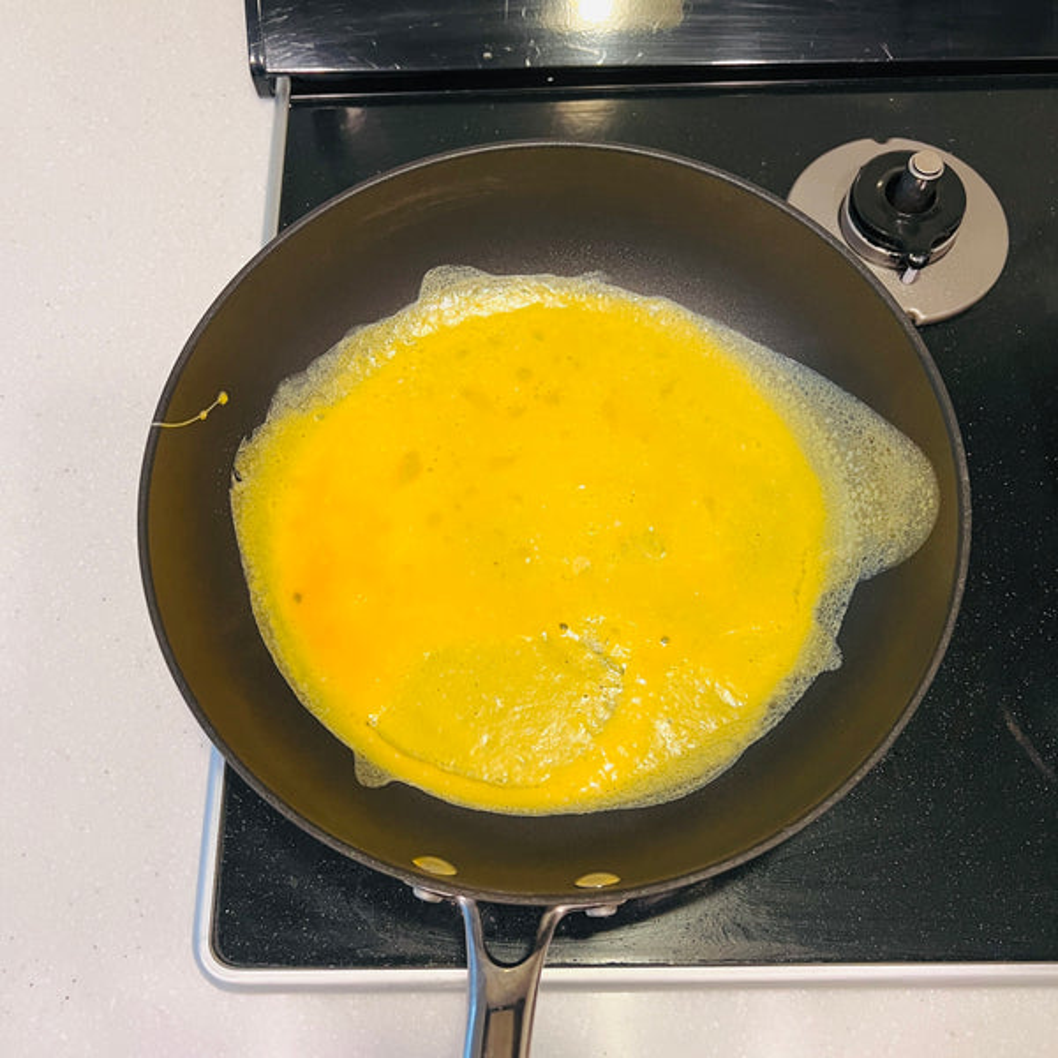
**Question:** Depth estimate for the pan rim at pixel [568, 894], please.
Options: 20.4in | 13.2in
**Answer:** 20.4in

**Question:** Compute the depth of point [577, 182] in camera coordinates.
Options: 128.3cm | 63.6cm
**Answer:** 63.6cm

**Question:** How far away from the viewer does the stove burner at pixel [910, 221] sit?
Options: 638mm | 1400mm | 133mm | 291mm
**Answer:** 638mm

